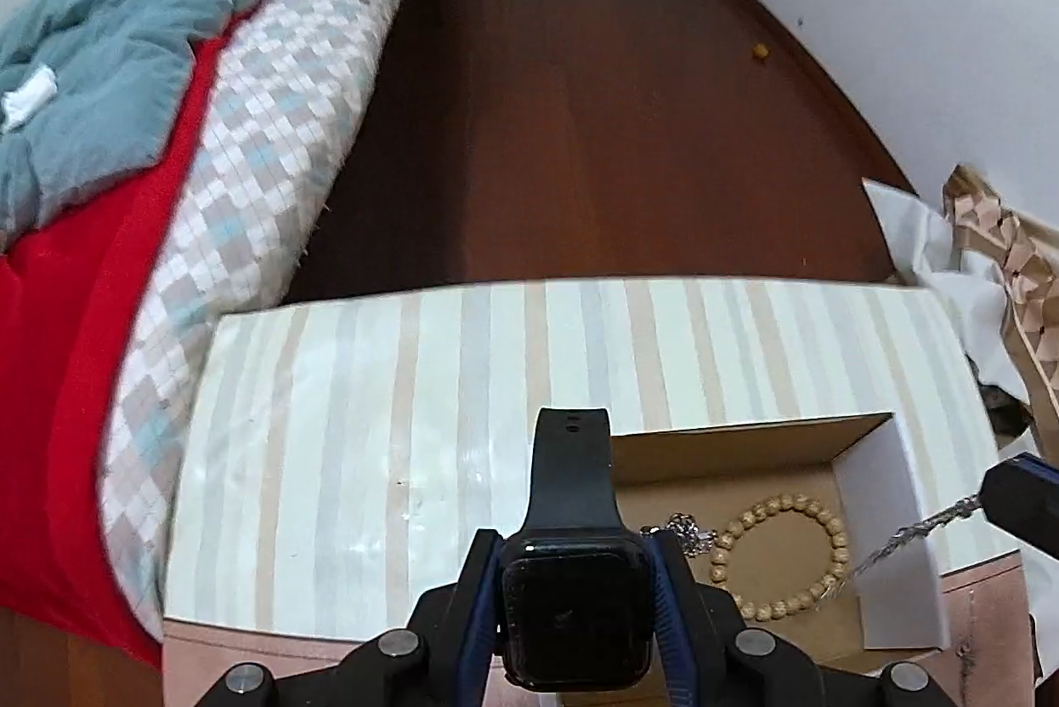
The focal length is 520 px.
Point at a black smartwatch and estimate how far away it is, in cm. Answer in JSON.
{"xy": [576, 576], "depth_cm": 10.2}
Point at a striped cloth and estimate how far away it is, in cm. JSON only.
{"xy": [359, 434], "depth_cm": 28.4}
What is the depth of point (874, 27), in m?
0.862
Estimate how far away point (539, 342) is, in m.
0.311
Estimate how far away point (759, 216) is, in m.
0.969
